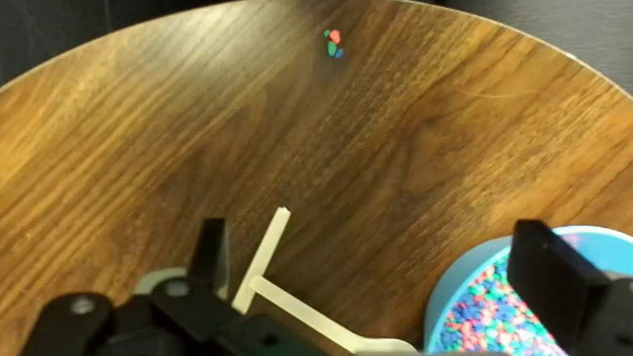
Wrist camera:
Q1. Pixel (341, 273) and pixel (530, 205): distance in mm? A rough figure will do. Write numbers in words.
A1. one hundred forty-three millimetres

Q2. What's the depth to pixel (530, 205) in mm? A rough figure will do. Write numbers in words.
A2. three hundred eighty-six millimetres

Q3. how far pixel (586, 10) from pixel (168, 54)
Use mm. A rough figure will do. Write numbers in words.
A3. nine hundred ninety-one millimetres

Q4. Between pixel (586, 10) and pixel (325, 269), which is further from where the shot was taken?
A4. pixel (586, 10)

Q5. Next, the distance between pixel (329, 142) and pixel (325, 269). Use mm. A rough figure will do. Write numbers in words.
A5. eighty-eight millimetres

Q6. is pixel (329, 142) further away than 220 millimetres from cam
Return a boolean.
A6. true

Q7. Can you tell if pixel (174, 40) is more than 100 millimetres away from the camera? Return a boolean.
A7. true

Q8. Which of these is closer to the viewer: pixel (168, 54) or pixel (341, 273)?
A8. pixel (168, 54)

